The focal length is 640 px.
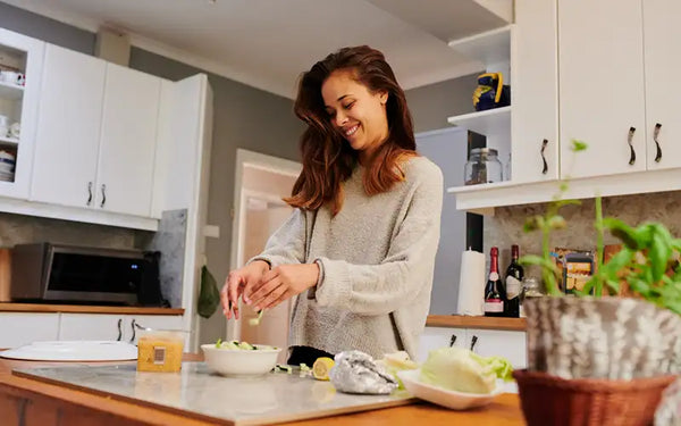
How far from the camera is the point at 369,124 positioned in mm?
1551

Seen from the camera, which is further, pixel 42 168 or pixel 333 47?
pixel 333 47

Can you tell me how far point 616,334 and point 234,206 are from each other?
449cm

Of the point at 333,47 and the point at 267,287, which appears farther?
the point at 333,47

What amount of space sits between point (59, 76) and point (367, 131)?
279 centimetres

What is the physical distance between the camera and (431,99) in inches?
192

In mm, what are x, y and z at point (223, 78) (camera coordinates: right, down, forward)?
(-903, -1030, 4906)

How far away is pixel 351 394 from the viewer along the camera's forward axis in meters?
0.88

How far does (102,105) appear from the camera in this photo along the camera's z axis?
389cm

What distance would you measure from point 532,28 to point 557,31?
0.13 meters

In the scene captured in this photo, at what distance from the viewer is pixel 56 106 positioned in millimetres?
3674

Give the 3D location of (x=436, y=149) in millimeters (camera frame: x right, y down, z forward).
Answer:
(573, -380, 3814)

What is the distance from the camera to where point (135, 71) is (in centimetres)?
406

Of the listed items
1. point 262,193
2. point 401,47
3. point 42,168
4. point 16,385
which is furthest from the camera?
point 262,193

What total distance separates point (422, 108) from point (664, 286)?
447 cm

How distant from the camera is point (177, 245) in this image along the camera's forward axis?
396 centimetres

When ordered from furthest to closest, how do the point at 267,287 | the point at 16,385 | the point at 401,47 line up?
1. the point at 401,47
2. the point at 267,287
3. the point at 16,385

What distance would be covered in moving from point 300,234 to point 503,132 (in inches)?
83.8

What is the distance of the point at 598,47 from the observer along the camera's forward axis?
2824mm

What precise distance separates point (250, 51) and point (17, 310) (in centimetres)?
238

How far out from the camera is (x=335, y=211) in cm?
155

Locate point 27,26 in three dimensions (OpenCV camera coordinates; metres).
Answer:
(-1.91, -1.14, 3.90)
